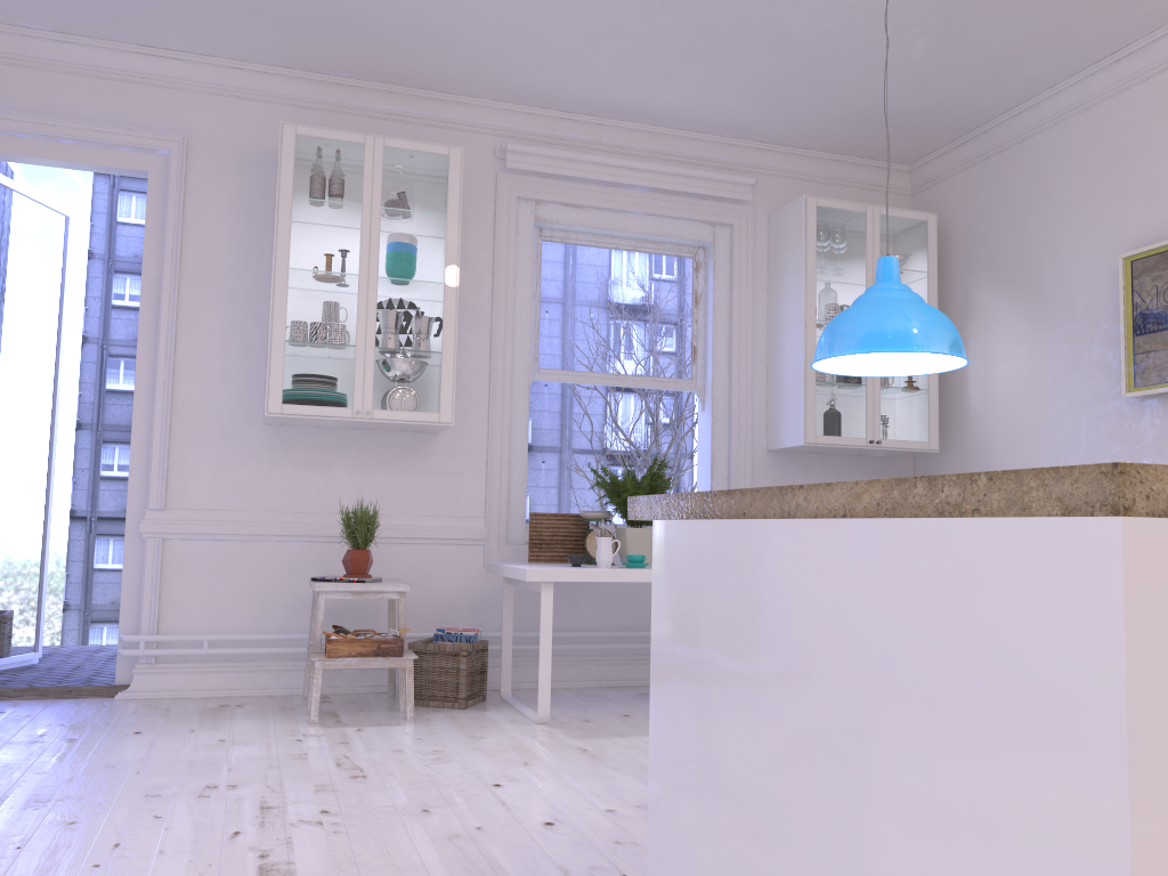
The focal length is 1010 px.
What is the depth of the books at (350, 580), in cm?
434.3
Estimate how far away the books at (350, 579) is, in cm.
434.4
